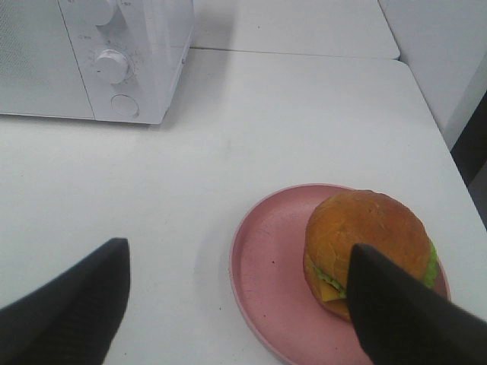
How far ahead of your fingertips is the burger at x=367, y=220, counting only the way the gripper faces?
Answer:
6.7 inches
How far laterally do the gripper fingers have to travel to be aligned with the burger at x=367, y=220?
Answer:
right: 4.1 inches
